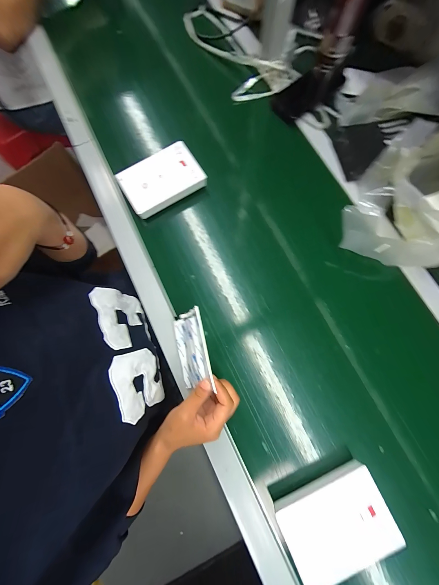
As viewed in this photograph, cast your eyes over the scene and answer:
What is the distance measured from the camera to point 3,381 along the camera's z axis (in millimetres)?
157

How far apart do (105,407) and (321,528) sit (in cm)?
33.3

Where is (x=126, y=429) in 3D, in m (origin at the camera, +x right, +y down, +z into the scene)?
(-0.105, 0.156, 0.245)

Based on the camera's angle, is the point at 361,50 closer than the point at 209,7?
Yes

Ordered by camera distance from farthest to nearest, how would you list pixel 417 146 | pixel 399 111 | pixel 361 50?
pixel 361 50 → pixel 399 111 → pixel 417 146

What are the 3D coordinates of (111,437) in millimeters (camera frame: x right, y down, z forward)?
(-113, 151, 226)

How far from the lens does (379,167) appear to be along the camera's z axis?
0.376m

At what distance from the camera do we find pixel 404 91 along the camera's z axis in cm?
37.8

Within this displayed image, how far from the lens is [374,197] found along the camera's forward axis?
1.300ft

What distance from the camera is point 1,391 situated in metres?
0.154

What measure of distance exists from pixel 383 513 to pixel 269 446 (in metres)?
0.161

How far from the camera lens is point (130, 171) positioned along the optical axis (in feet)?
1.347

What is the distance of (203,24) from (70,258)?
0.684 metres

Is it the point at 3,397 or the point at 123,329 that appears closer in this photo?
the point at 3,397

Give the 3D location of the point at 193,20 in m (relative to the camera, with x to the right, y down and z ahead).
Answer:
(-0.063, -0.673, 0.533)

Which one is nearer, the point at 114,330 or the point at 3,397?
the point at 3,397

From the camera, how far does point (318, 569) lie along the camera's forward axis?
11.07 inches

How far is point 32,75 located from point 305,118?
866mm

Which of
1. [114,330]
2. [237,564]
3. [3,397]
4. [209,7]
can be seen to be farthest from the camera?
[237,564]

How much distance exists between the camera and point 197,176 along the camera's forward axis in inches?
16.12

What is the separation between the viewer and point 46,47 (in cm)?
58.0

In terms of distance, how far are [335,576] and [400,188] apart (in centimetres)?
57.1

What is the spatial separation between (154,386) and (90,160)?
1.559ft
